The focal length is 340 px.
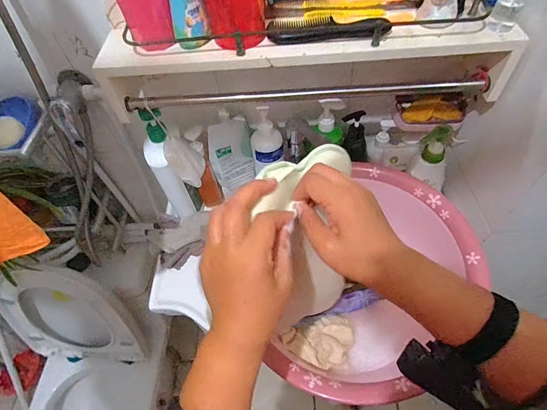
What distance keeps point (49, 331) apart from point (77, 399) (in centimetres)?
30.1

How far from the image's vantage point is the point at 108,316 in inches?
35.42

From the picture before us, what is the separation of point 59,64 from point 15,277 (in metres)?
0.523

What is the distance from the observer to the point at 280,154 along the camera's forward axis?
711mm

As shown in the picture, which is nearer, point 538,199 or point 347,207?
point 347,207

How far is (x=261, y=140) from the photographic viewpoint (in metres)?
0.682

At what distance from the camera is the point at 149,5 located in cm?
45.7

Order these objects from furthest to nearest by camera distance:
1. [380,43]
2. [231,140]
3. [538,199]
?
[538,199]
[231,140]
[380,43]

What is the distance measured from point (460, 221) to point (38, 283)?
3.091 ft

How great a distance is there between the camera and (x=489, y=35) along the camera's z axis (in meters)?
0.480

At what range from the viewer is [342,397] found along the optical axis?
0.433m

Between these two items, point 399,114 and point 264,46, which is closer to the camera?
point 264,46

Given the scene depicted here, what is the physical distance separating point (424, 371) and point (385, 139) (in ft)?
1.561

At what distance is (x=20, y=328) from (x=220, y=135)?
841mm

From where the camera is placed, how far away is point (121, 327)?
91.8cm

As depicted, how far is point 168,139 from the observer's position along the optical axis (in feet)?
1.969

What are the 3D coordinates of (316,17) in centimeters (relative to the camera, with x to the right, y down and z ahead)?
(6.5, -28.0, 51.3)

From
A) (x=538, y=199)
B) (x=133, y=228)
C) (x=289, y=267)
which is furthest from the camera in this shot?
(x=133, y=228)

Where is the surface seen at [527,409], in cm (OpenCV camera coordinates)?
(21.1, 17.0, 28.4)

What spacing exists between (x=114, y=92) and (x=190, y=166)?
16.7 centimetres

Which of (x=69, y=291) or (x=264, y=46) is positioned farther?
(x=69, y=291)

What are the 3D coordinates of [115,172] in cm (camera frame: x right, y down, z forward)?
(-38.9, -8.1, 84.1)

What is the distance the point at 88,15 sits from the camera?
54.7cm
